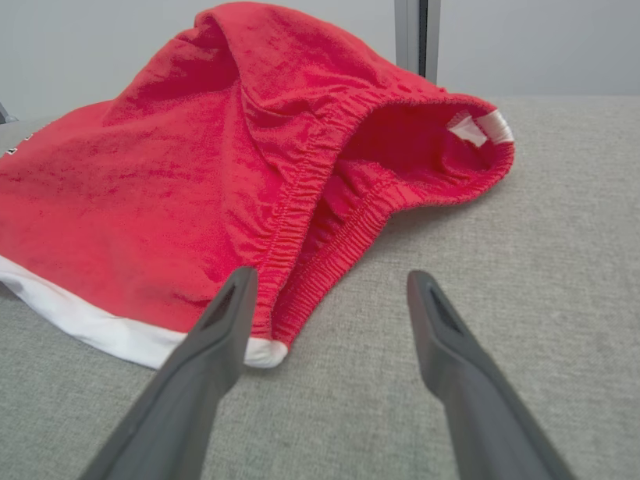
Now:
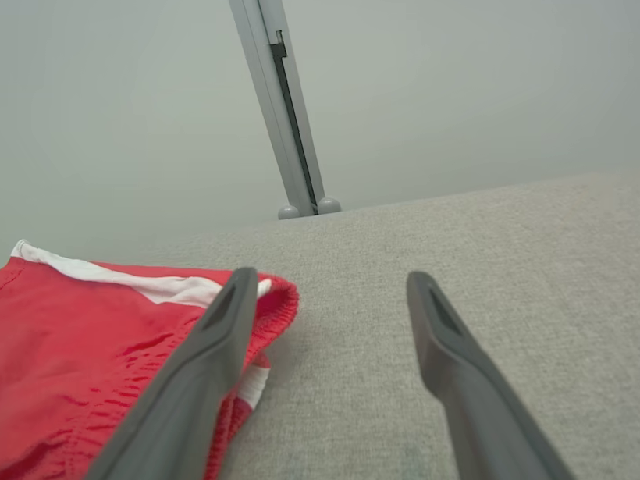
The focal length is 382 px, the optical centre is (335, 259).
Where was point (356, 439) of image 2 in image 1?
[537, 250]
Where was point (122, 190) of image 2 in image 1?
hidden
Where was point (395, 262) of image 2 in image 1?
[557, 133]
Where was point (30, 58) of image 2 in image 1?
out of view
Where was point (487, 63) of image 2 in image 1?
out of view
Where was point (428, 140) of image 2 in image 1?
[565, 49]
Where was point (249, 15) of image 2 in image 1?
out of view
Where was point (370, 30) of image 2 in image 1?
out of view
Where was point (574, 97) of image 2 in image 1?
out of view
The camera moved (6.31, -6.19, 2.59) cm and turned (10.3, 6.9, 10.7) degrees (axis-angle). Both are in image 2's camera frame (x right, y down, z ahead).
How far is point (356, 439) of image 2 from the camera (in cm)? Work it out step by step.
Match in image 1: (537, 250)
Lens distortion: small
Without the rotation = (537, 250) rotated by (-10.3, -6.9, -10.7) degrees = (484, 286)
Shift in y = 286 - 439 = -153 px
Pixels from centre = 286 - 259 = 27 px
Depth = (focal length * move down - pixels from centre * move ahead) / shift = (382 * (-6.19) - 27 * 2.59) / (-153) = (-2364.58 - 69.93) / (-153) = -2434.51 / (-153) = 15.9 cm
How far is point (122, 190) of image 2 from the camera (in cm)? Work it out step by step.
Match in image 1: hidden, so can't triangulate
Estimated depth ≈ 65.4 cm
